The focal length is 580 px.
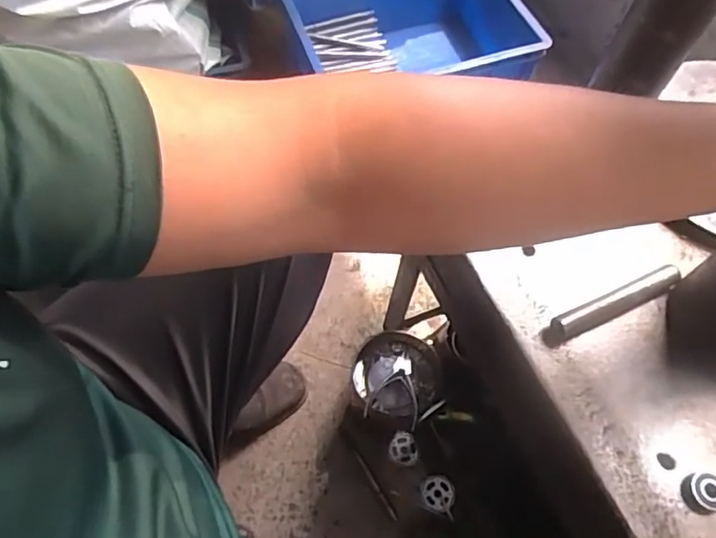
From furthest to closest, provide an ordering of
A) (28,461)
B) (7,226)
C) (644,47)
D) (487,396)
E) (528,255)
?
1. (487,396)
2. (528,255)
3. (644,47)
4. (28,461)
5. (7,226)

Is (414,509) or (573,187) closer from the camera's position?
(573,187)

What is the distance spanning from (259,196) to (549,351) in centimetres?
36.3

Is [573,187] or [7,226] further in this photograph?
[573,187]

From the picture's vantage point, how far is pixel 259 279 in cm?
55.6

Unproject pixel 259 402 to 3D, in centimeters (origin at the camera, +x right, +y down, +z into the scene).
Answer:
(-14.9, 20.0, 86.7)

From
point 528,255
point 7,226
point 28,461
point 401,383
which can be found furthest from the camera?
point 401,383

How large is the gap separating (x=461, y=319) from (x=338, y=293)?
0.386m

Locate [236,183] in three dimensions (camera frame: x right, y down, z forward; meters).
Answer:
(-0.056, -0.040, 0.267)

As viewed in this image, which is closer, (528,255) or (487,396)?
(528,255)

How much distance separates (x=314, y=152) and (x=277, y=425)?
2.365 ft

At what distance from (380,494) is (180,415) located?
17.68 inches

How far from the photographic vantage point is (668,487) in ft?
1.593

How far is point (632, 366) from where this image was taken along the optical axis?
535 millimetres

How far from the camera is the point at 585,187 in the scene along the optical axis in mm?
304

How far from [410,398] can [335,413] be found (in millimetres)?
175

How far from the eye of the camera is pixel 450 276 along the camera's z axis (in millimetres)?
650

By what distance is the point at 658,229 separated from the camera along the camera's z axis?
59.0 centimetres

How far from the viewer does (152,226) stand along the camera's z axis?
0.865 feet

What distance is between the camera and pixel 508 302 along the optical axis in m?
0.561

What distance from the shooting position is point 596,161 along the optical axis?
0.968 feet

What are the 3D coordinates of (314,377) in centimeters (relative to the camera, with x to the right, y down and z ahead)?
(-7.3, 17.9, 95.6)

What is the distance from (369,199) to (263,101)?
7.0 cm
